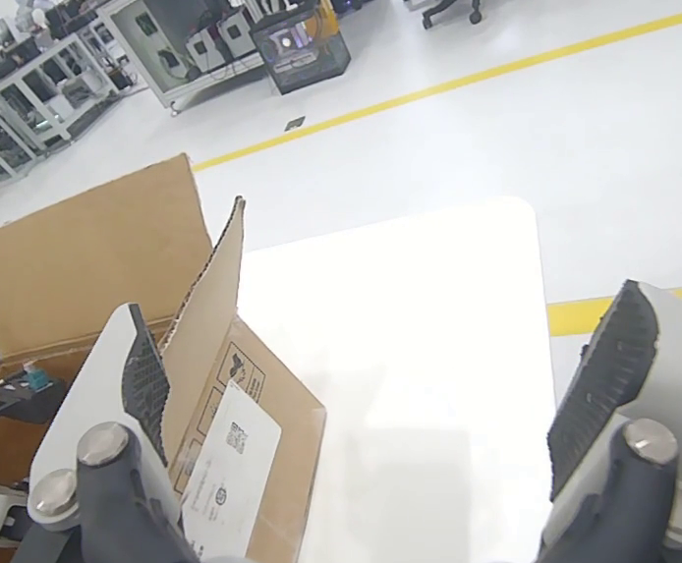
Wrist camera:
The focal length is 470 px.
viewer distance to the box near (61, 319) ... 0.434 m
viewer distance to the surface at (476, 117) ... 2.001 m
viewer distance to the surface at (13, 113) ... 4.182 m
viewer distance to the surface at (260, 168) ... 2.558 m
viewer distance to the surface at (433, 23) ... 2.950 m
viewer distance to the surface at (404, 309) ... 0.501 m
